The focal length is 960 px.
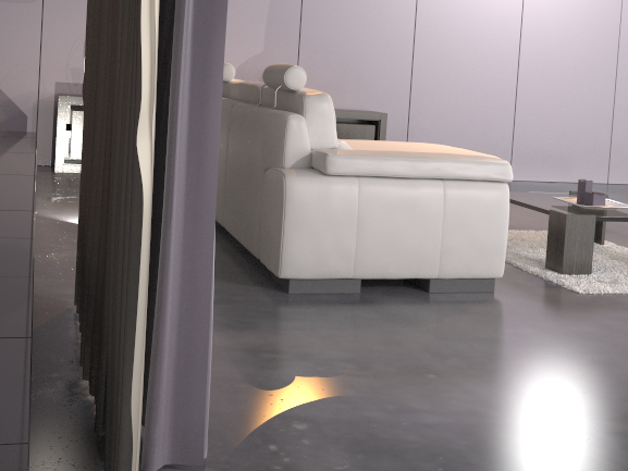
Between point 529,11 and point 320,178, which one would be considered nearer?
point 320,178

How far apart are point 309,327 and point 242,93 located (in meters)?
2.01

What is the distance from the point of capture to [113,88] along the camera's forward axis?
6.71 ft

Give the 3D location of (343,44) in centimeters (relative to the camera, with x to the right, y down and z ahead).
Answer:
(24, -158, 785)

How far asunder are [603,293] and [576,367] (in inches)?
44.9

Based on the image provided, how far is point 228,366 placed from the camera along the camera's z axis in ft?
8.99

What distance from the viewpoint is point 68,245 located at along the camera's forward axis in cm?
433

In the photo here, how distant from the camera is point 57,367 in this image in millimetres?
2650

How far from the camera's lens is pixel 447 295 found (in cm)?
378

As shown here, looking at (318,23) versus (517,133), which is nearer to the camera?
(318,23)

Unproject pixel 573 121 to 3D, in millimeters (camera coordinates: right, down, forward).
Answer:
(2332, -1023, 8543)

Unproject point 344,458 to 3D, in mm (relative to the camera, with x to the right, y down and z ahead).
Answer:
(67, 477, 2143)

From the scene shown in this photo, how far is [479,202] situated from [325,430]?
5.52 ft

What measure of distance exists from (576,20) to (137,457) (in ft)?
25.0

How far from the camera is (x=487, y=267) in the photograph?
3820mm

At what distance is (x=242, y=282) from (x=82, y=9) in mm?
4203

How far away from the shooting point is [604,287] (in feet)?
13.3

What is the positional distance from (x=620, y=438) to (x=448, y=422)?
1.35ft

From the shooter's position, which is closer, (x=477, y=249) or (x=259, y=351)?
(x=259, y=351)

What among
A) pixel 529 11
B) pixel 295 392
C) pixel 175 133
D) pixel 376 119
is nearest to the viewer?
pixel 175 133

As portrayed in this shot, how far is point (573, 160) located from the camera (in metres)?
8.61

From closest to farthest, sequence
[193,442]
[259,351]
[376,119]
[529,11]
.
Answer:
[193,442]
[259,351]
[376,119]
[529,11]

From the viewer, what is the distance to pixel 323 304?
11.6 ft
